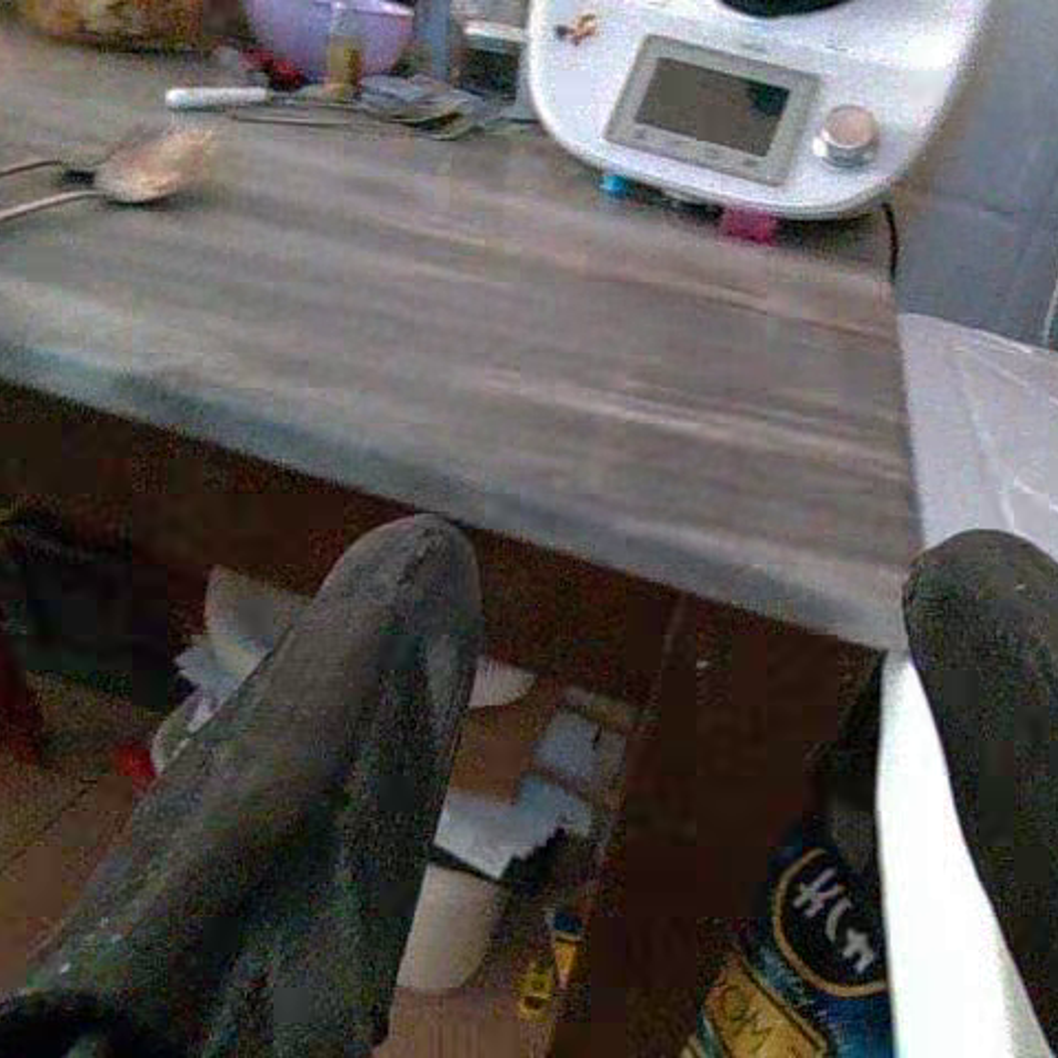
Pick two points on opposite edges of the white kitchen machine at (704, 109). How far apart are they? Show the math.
Physical size ≈ 26.7 cm
Edges: (538, 109), (946, 109)
Apparent size = 946 − 538 = 408 px
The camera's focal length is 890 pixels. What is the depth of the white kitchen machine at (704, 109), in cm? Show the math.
Depth = focal length × physical size ÷ apparent size = 890 × 26.7 ÷ 408 = 58.2 cm
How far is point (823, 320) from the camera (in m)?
0.468
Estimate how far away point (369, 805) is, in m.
0.066
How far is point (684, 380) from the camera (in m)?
0.360
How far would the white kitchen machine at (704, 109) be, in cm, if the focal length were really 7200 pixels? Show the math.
Depth = focal length × physical size ÷ apparent size = 7200 × 26.7 ÷ 408 = 471.2 cm
